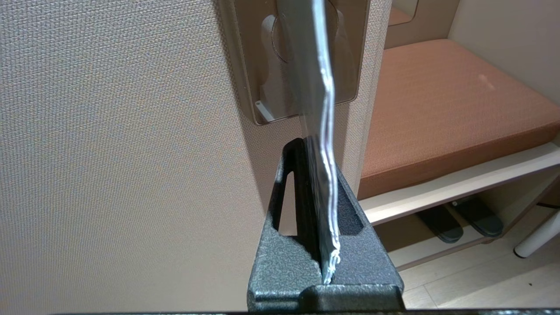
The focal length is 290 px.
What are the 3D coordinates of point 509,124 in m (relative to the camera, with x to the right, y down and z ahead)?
(0.504, -0.079, 0.621)

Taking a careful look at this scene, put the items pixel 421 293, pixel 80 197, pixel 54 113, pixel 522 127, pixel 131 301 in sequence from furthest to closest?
pixel 421 293
pixel 522 127
pixel 131 301
pixel 80 197
pixel 54 113

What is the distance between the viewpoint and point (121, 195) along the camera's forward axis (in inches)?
8.43

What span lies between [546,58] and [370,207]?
1.841ft

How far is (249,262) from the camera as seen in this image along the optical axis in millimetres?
354

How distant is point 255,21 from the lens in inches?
5.41

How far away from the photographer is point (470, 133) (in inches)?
23.99

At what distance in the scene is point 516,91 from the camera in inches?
26.93

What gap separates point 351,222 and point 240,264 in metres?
0.292

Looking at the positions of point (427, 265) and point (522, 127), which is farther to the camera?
point (427, 265)

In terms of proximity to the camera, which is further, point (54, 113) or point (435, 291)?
point (435, 291)

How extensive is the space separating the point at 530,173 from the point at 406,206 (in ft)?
1.062

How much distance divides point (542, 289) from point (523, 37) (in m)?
0.740

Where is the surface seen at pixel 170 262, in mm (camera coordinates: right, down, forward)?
(-114, 107, 296)

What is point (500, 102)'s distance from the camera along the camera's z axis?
0.662 metres

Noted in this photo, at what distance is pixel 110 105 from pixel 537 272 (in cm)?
122.3

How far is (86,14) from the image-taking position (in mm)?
133

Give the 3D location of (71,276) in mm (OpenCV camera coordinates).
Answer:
(-190, 106, 259)

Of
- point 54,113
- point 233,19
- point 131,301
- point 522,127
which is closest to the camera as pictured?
point 233,19

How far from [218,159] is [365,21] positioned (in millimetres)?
137

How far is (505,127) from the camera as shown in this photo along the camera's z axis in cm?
61.8

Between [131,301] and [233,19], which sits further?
[131,301]

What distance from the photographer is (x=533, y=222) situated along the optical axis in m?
0.986
